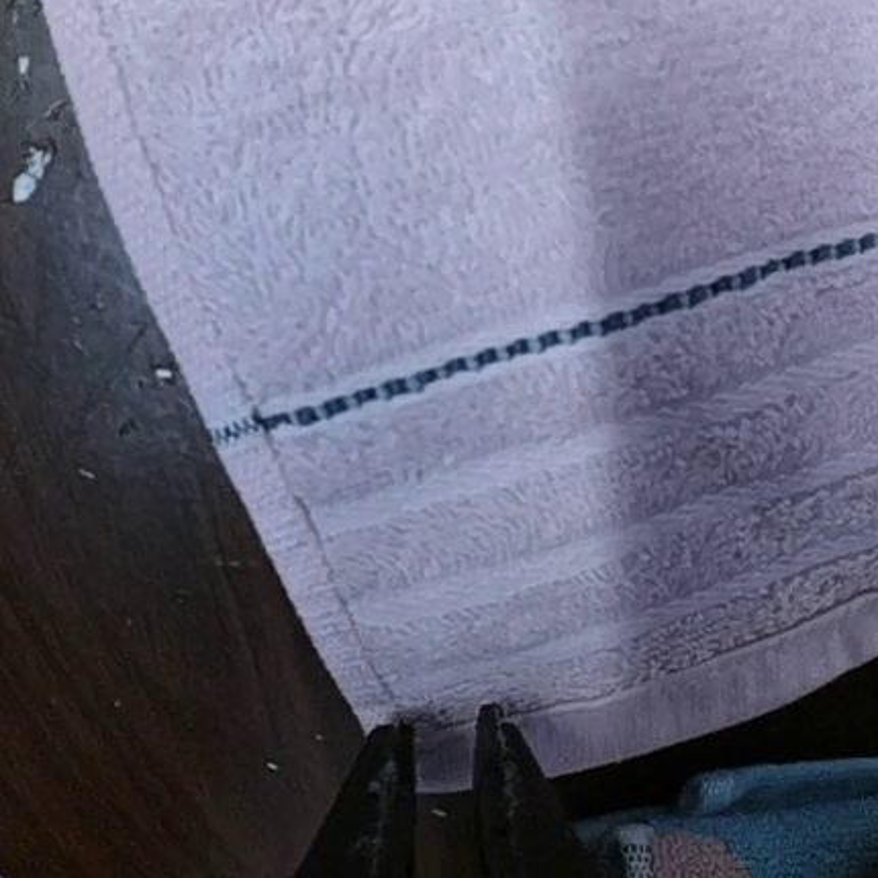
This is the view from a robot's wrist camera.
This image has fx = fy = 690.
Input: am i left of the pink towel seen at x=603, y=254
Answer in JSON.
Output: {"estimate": true}
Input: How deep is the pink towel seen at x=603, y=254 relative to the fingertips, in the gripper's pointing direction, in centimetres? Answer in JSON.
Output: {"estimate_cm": 1.4}
